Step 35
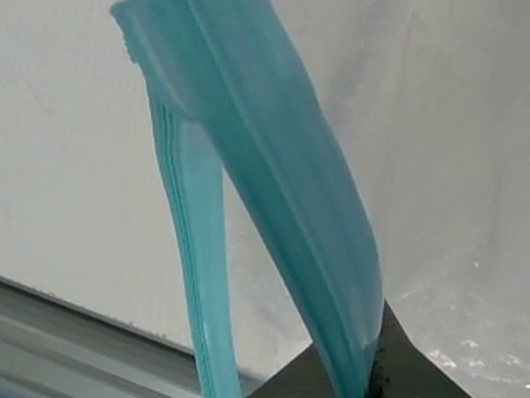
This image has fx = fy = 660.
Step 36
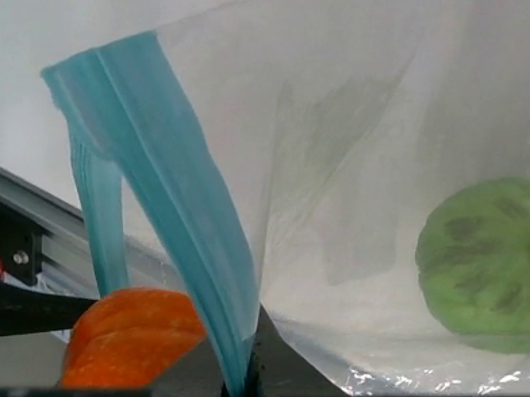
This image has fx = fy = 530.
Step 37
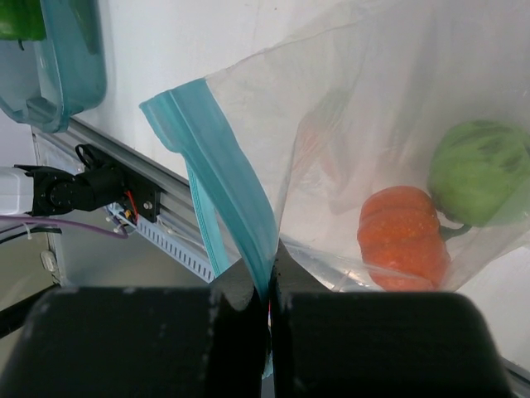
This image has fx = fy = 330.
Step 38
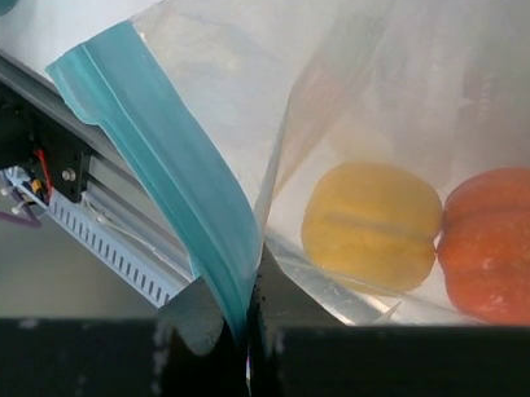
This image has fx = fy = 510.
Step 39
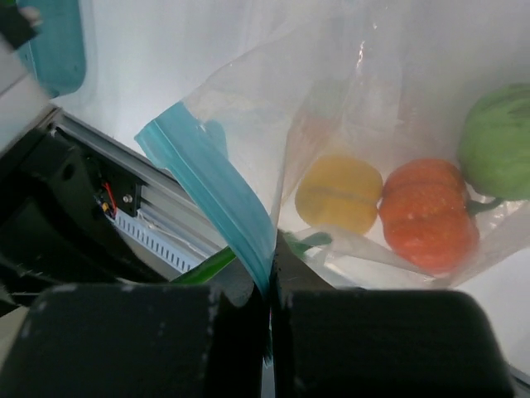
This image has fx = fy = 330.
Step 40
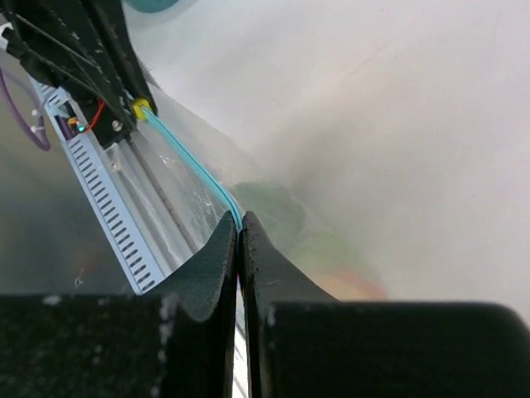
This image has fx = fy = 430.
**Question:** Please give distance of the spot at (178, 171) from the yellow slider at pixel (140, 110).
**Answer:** 285 mm.

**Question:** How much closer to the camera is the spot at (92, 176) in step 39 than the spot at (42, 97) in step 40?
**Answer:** 98 mm.

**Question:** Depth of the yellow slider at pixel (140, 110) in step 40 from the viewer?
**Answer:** 225 mm.

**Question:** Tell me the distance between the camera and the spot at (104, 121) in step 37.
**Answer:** 534 mm.

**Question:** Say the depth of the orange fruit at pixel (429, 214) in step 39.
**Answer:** 249 mm.

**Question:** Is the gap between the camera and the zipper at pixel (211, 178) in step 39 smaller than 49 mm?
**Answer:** No.

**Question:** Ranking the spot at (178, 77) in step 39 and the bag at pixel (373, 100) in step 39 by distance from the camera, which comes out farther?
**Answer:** The spot at (178, 77) in step 39.

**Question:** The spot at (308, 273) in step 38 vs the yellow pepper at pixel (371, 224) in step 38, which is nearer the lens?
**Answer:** The yellow pepper at pixel (371, 224) in step 38.

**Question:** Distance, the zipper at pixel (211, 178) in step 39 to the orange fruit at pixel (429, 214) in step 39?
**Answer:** 210 mm.

